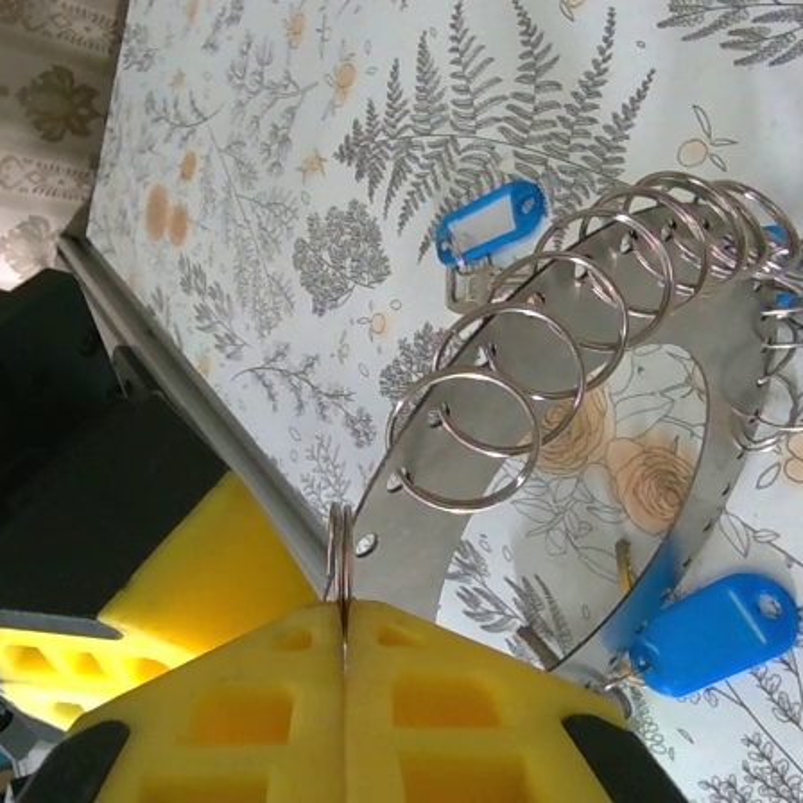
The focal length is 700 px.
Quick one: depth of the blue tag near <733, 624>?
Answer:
About 18.5 cm from the camera.
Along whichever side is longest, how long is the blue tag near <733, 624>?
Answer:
My estimate is 4.9 cm.
